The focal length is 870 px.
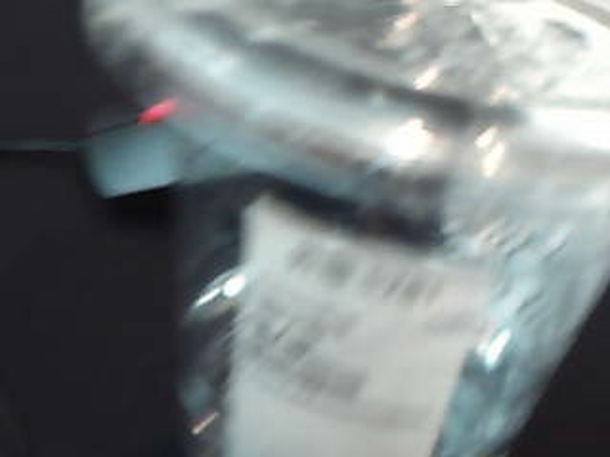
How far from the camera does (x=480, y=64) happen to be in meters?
0.107

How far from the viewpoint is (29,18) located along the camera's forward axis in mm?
334

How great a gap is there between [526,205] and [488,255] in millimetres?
12

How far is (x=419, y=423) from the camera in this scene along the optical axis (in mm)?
130

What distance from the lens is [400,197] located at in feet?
0.318

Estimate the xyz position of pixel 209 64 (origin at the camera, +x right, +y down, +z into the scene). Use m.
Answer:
(-0.011, -0.018, 0.096)

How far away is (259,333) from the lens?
4.99 inches

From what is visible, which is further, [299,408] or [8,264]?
[8,264]

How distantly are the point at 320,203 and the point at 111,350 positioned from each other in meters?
0.111

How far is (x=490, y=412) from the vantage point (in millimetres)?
136

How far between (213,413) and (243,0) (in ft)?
0.250

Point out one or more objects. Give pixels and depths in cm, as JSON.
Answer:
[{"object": "cup", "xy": [394, 241], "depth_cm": 10.5}, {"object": "white label sticker", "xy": [337, 337], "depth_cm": 11.9}]

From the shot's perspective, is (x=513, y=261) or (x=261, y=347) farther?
(x=261, y=347)

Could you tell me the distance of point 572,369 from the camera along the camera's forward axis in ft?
0.722

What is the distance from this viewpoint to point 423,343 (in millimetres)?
117

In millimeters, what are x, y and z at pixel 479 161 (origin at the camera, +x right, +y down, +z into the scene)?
(19, -7, 94)

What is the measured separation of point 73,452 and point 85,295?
0.047 m

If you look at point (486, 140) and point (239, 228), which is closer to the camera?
point (486, 140)
